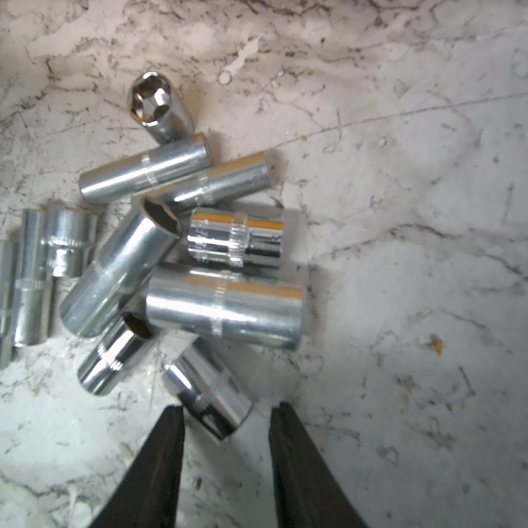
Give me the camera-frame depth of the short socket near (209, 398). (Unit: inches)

Somewhere near 3.7 in.

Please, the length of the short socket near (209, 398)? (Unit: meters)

It measures roughly 0.029 m.

